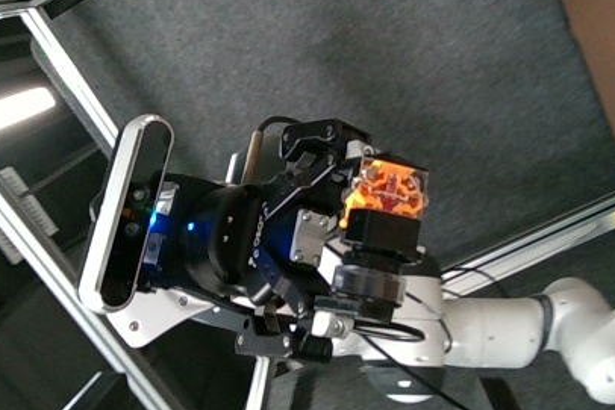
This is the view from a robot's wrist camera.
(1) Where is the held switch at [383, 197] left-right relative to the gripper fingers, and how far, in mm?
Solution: right 30 millimeters
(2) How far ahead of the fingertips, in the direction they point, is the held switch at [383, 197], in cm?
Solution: roughly 13.6 centimeters
